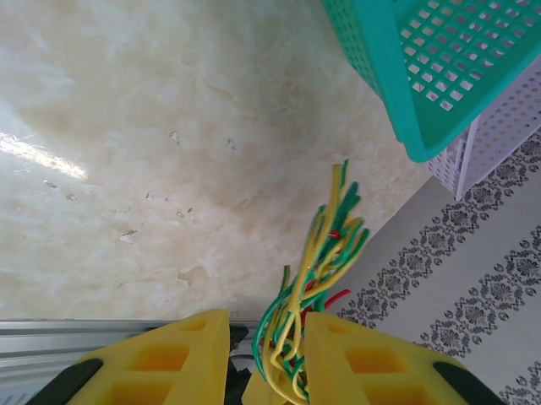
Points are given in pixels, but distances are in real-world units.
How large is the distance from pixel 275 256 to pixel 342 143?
176 millimetres

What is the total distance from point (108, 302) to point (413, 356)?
1.026ft

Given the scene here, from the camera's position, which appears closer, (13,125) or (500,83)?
(13,125)

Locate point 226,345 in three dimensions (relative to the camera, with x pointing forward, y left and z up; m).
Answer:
(0.089, 0.010, -0.038)

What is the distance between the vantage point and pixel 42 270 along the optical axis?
0.814ft

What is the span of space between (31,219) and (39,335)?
0.134 metres

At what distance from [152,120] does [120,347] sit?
18.2 centimetres

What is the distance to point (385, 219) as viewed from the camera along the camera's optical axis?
23.99 inches

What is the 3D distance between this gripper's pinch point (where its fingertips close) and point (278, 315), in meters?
0.057

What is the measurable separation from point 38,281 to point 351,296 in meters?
0.584

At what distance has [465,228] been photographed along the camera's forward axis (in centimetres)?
62.8

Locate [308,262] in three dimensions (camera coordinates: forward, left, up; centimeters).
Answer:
(13.1, -1.7, -2.3)

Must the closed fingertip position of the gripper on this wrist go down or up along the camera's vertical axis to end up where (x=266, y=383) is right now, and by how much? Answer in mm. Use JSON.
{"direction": "down", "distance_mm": 60}

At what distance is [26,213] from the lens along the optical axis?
213mm

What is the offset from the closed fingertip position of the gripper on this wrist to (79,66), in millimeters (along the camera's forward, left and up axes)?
(84, 101, 110)

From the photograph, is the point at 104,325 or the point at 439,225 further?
the point at 439,225

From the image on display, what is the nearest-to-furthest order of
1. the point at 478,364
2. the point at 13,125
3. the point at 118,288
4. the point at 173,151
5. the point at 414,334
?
1. the point at 13,125
2. the point at 173,151
3. the point at 118,288
4. the point at 478,364
5. the point at 414,334

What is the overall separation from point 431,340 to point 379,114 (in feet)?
1.485

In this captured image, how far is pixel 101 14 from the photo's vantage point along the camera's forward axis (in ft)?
0.555

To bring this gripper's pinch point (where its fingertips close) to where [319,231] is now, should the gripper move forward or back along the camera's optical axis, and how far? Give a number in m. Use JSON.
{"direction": "forward", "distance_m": 0.037}

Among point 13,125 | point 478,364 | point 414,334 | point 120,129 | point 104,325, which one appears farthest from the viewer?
point 414,334

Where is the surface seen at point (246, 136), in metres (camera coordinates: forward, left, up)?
(0.281, 0.016, 0.058)

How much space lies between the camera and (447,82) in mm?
263

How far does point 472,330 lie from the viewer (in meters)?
0.577

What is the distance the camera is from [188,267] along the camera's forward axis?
13.85 inches

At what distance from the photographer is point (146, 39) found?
189 mm
